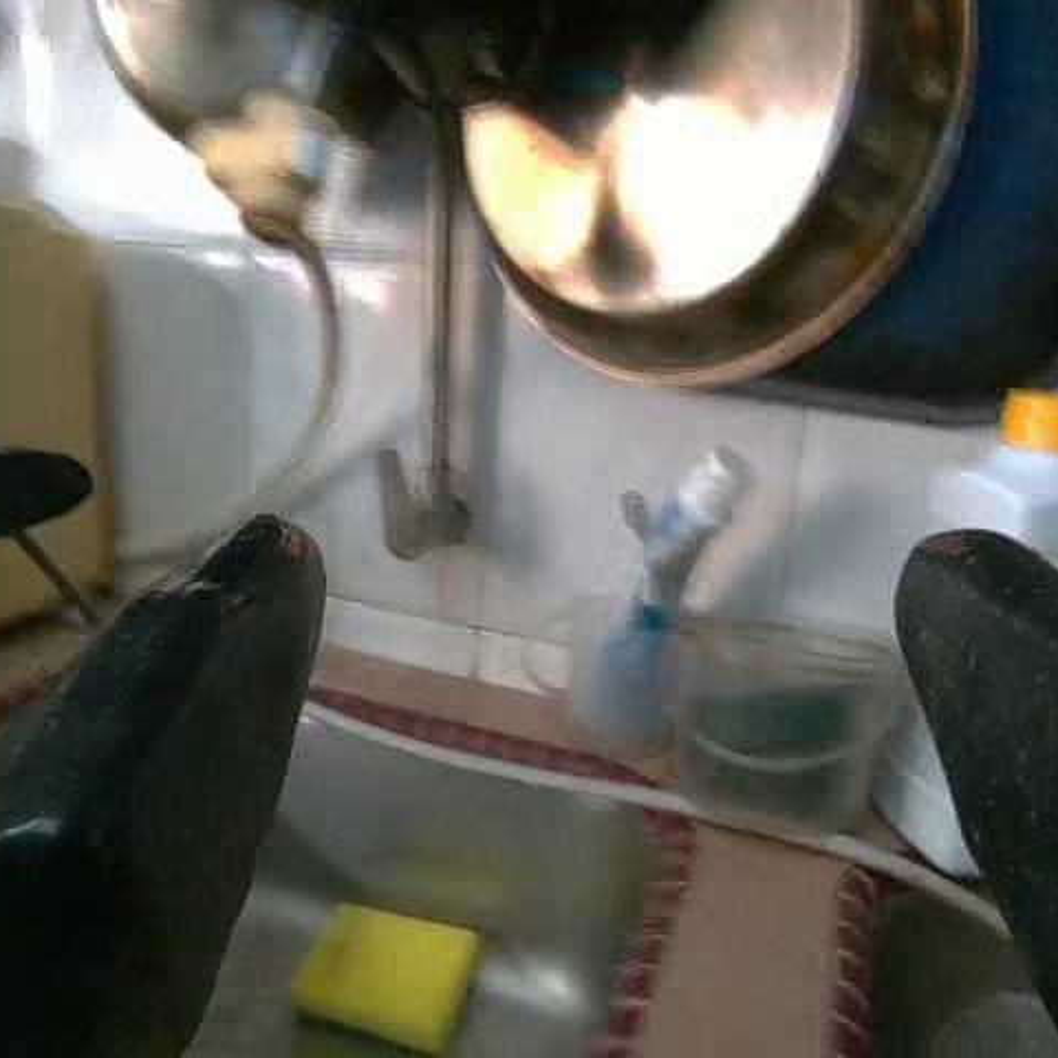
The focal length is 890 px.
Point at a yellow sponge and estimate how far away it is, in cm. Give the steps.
Location: (389, 975)
Opposite edges: (314, 947), (464, 998)
Apparent span = sqrt((464 - 314)**2 + (998 - 947)**2) = 158 px
True span ~ 9.7 cm
Depth = focal length * true span / apparent span = 890 * 9.7 / 158 = 54.6 cm
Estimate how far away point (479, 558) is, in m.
0.604
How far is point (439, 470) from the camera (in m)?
0.560
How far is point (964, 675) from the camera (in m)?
0.086
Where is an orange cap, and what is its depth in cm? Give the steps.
Location: (1045, 419)
Opposite edges: (1048, 451), (1055, 392)
Apparent span = sqrt((1055 - 1048)**2 + (451 - 392)**2) = 59 px
True span ~ 2.7 cm
Depth = focal length * true span / apparent span = 890 * 2.7 / 59 = 40.7 cm
